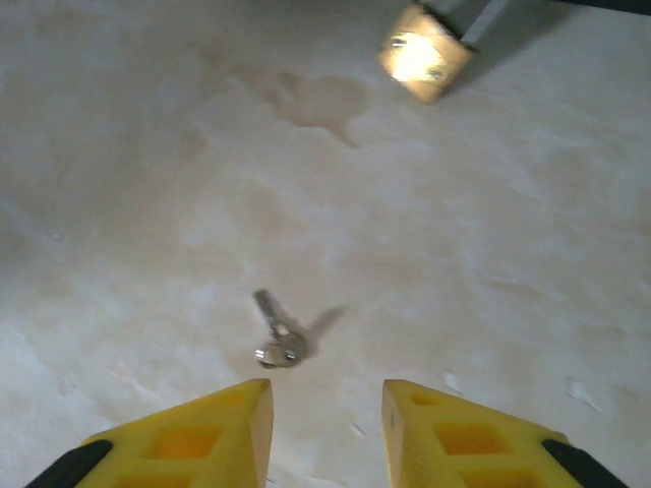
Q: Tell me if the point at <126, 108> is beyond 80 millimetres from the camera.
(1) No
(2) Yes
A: (2) Yes
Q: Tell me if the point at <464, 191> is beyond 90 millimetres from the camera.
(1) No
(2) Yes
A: (2) Yes
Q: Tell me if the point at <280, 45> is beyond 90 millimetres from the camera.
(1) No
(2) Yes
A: (2) Yes
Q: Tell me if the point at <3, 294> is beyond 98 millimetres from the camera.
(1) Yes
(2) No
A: (1) Yes
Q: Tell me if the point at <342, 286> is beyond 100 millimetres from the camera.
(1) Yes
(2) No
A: (1) Yes
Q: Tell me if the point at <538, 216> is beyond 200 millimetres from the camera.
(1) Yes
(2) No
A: (2) No
